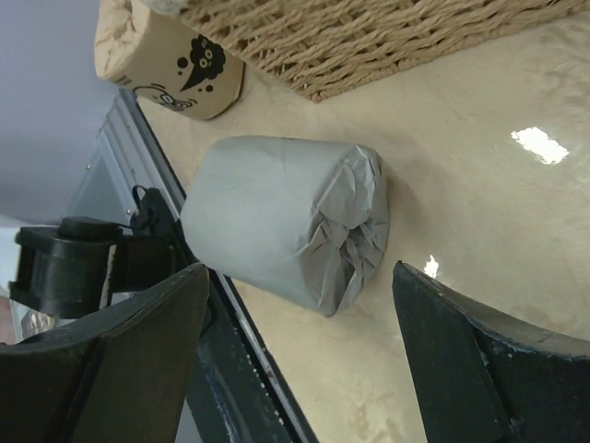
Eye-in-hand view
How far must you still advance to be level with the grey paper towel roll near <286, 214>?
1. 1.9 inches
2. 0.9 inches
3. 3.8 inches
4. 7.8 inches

1

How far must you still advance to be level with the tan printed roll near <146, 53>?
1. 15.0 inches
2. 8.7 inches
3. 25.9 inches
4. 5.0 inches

2

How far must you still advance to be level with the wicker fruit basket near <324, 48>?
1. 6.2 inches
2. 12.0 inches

1

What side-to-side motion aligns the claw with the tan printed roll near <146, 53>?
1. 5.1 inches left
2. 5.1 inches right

1

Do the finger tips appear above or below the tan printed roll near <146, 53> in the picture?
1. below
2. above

1

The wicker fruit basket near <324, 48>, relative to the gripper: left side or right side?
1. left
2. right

2

